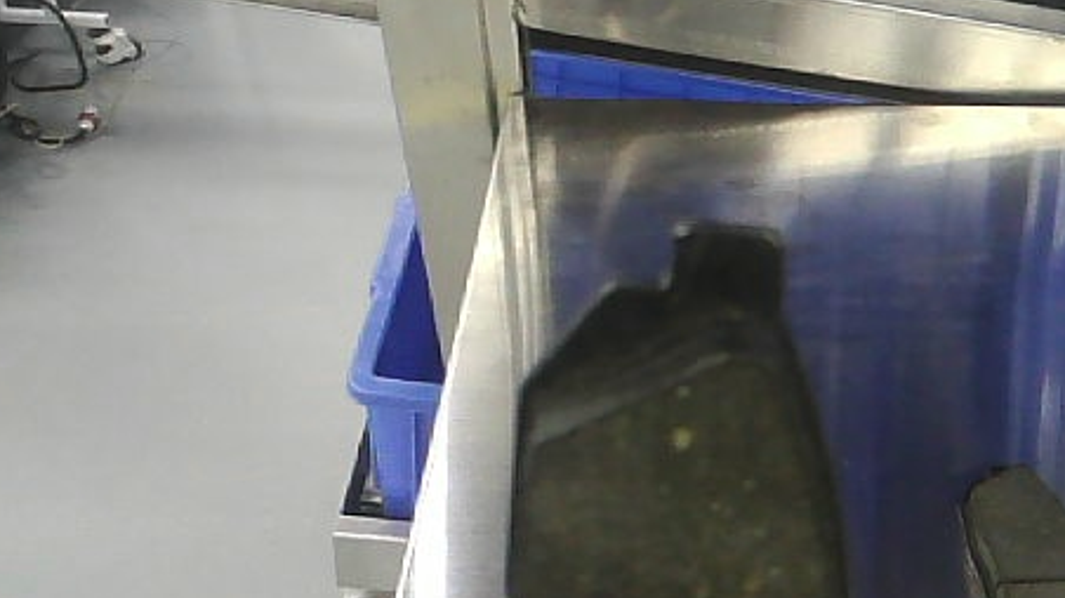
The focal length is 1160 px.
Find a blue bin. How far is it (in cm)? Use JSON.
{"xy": [399, 363], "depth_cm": 79.7}
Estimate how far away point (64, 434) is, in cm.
142.6
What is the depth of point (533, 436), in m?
0.10
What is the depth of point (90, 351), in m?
1.52
